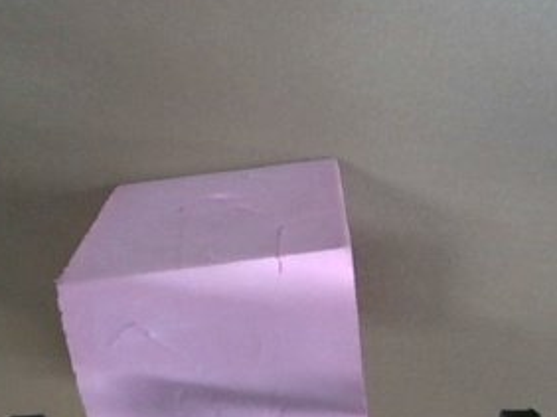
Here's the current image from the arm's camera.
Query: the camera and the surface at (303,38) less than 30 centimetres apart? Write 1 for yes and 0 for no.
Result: 1
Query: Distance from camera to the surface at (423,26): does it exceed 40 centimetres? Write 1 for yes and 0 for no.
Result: 0
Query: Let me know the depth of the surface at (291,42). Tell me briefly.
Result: From the lens, the surface at (291,42) is about 20.5 centimetres away.
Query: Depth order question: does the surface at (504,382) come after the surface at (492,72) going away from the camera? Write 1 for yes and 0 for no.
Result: 1
